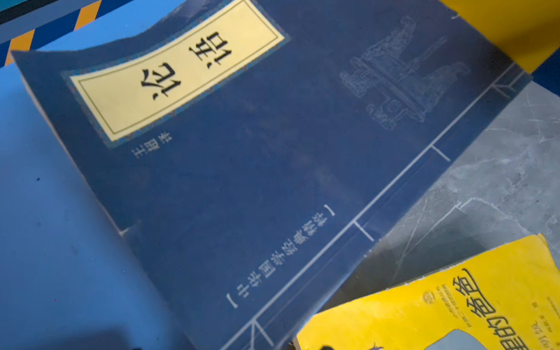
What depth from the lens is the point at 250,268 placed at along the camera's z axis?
0.092 meters

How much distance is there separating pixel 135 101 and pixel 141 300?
0.074 m

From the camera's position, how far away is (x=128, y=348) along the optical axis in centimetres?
9.2

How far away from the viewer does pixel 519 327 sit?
0.236m

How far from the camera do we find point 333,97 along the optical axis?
0.438ft

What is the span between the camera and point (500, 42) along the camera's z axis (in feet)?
0.528

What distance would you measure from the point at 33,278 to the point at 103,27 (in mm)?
146

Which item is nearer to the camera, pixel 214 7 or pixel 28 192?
pixel 28 192

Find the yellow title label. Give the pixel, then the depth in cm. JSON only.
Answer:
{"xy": [175, 69], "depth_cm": 12.3}

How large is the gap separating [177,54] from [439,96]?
0.118m

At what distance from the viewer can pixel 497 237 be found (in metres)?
0.310

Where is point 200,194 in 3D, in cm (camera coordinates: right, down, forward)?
(-2.9, 0.7, 10.0)

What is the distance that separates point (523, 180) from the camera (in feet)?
1.145

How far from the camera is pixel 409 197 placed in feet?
0.389

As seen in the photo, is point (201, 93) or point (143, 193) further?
point (201, 93)

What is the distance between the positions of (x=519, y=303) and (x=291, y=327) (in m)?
0.239

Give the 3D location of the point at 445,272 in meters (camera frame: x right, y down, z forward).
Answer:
(0.125, 0.072, 0.242)

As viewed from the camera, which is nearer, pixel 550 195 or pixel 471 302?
pixel 471 302
